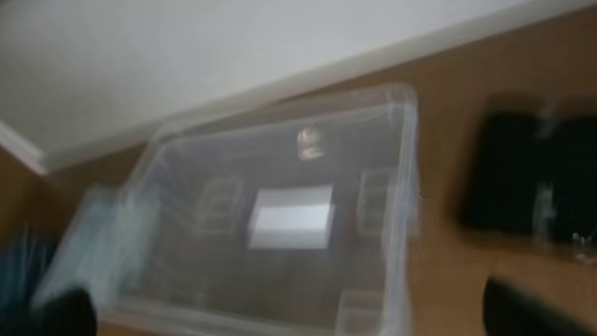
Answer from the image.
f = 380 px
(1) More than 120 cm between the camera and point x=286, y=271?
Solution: Nope
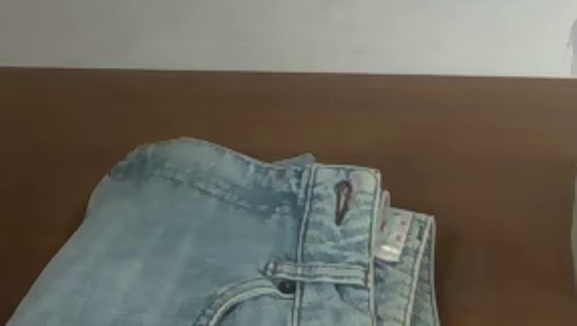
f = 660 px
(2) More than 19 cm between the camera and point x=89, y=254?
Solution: Yep
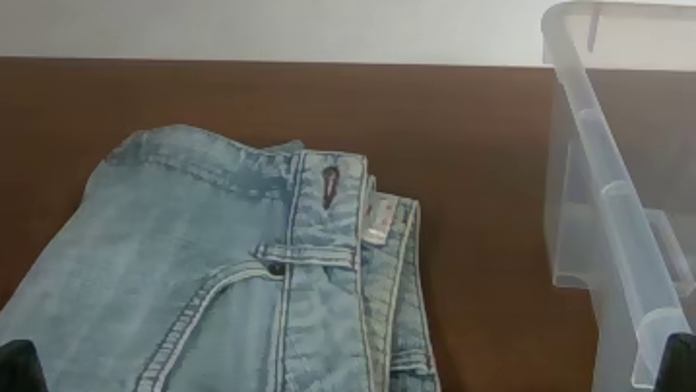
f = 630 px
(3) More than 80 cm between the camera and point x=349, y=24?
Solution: Nope
